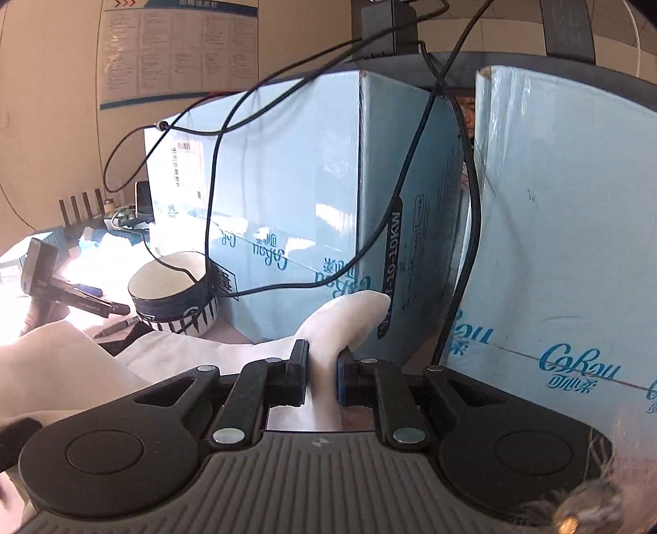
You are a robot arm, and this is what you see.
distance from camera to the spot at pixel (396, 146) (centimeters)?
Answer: About 17.4 centimeters.
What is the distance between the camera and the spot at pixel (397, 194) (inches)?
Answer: Roughly 7.1 inches.
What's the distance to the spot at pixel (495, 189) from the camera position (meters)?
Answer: Depth: 0.119 meters.
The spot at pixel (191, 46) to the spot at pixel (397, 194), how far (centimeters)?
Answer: They're about 216.6 centimeters apart.
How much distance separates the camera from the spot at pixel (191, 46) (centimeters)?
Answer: Estimated at 150.1 centimeters.
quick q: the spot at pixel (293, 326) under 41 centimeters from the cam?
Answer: yes
